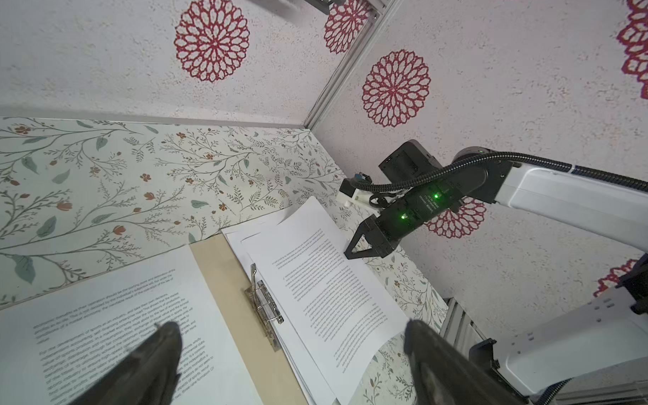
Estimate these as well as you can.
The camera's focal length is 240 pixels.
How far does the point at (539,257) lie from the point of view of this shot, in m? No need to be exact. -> Along the camera's viewing axis, the point at (539,257) is 0.66 meters out.
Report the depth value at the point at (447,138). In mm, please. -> The point at (447,138) appears at a camera distance of 721 millimeters.
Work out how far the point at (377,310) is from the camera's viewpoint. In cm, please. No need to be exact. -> The z-distance from the camera to the point at (377,310) is 55 centimeters.
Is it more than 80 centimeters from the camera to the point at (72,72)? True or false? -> false
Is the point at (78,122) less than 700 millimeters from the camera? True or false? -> true
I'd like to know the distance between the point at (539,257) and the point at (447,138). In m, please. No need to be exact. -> The direct distance between the point at (539,257) and the point at (447,138) works out to 0.36 meters.
